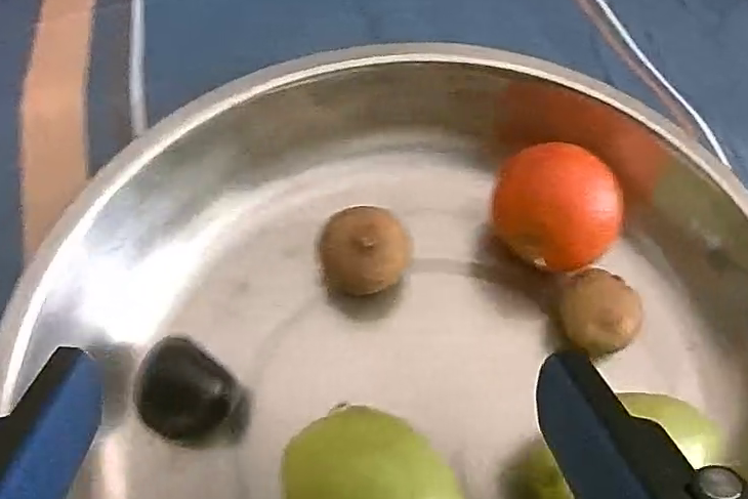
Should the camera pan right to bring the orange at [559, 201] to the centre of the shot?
Yes.
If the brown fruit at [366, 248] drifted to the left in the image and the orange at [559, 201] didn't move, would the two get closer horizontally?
No.
